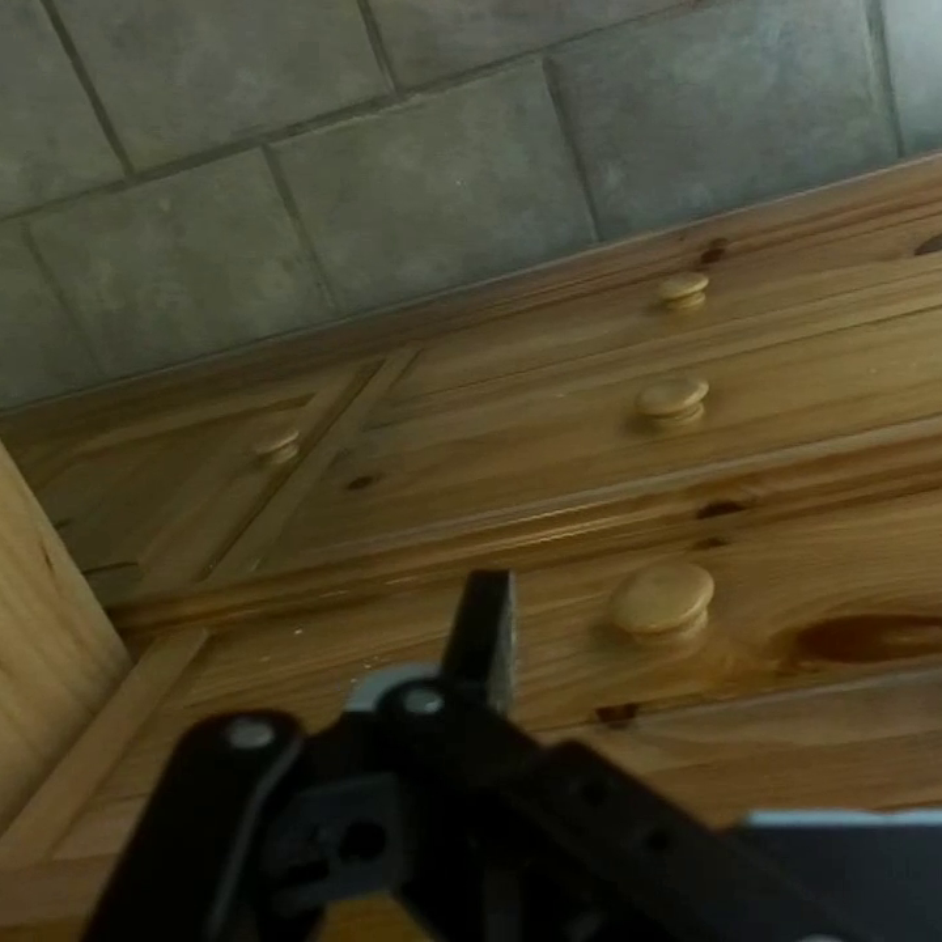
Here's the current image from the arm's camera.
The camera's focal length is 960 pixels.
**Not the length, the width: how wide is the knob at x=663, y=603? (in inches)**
roughly 1.7 inches

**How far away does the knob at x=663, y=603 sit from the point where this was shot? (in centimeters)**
roughly 38.9 centimeters

